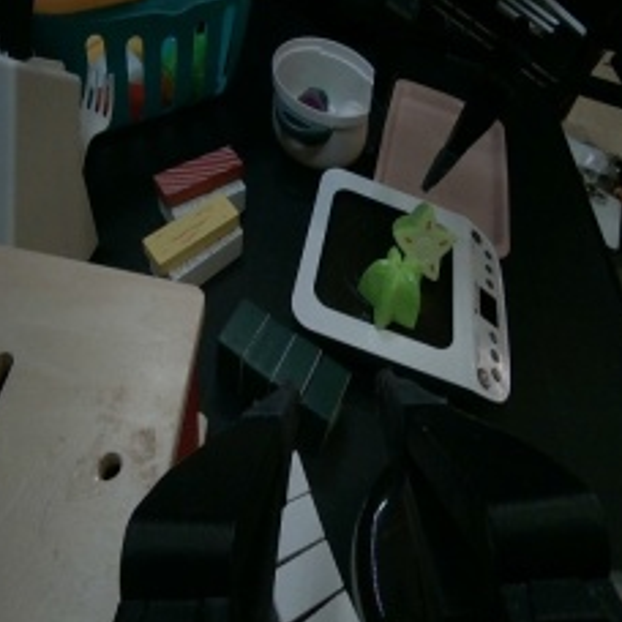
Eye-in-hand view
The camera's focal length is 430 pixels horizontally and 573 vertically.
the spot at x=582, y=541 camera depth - 7cm
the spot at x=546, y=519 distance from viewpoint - 7cm
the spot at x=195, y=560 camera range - 7cm
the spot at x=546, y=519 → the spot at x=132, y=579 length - 7cm
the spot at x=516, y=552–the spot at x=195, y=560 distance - 5cm
